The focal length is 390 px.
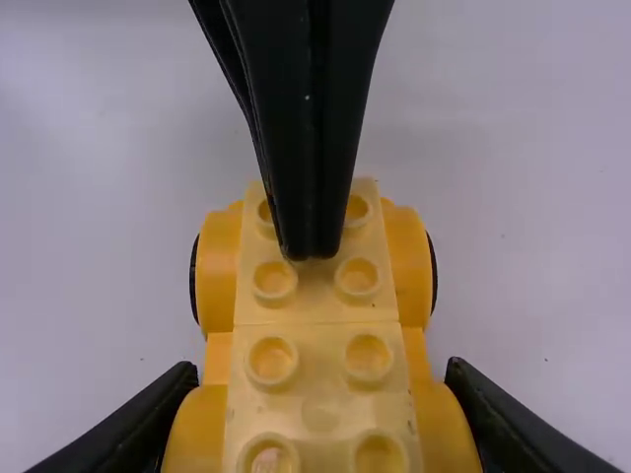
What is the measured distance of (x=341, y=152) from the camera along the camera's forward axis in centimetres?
6.6

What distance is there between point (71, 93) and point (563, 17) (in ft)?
0.88

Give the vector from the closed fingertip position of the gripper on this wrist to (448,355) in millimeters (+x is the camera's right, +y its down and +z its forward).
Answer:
(37, -2, 15)

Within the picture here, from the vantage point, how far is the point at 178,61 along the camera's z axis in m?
0.20

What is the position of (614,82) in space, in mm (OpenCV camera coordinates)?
(144, -77, 185)

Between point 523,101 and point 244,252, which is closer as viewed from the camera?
point 244,252

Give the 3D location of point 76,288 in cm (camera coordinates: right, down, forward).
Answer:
(-7.7, 1.5, 12.2)

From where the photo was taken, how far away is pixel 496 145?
0.523 feet

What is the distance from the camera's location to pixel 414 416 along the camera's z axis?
6.3 centimetres

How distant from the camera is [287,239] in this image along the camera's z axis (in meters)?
0.07

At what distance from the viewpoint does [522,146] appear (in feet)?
0.52

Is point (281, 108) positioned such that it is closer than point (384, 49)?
Yes

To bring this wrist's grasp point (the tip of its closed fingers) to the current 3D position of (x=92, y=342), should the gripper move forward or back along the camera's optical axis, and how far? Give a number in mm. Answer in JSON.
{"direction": "forward", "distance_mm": 17}

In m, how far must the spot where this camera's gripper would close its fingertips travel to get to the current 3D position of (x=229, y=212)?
0.05

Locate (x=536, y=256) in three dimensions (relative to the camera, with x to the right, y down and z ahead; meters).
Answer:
(0.074, 0.005, 0.129)

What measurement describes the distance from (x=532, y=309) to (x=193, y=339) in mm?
103

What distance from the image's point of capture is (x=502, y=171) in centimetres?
15.1

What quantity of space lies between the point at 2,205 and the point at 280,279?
0.424ft

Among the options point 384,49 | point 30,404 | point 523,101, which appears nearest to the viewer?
point 30,404

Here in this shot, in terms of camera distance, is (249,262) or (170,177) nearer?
(249,262)

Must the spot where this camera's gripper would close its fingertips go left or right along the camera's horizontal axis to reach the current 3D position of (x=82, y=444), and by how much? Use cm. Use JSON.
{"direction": "left", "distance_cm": 3.6}

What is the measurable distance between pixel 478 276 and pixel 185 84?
15.6cm

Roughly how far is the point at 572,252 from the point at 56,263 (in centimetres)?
17.3

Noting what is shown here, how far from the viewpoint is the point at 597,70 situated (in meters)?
0.19

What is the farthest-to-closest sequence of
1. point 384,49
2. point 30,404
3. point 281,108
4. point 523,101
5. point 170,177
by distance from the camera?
point 384,49 > point 523,101 > point 170,177 > point 30,404 > point 281,108

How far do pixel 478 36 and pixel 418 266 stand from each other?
180 mm

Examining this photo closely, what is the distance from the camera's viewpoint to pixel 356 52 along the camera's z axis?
60 mm
